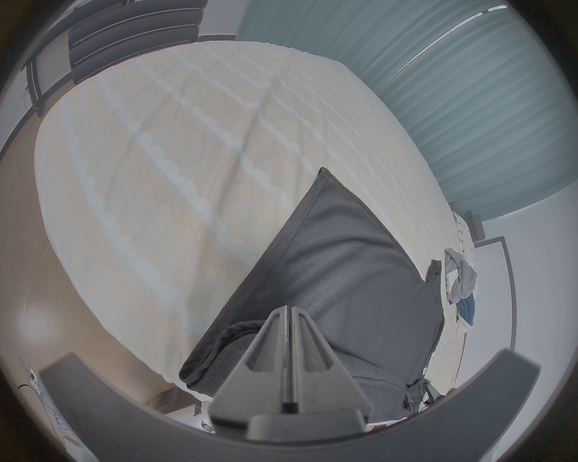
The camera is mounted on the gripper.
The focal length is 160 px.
The camera is separated from pixel (197, 352) by 10.0 centimetres.
Pixel (234, 129) and pixel (197, 352) are 24.5 centimetres apart.
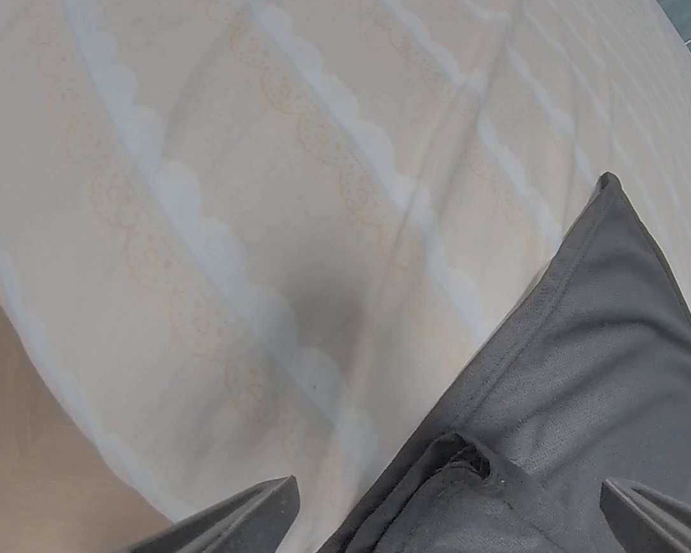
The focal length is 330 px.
The camera is separated from pixel (546, 357) by 14.0 centimetres.
Pixel (588, 523) and pixel (566, 303) are 13.3 centimetres apart.
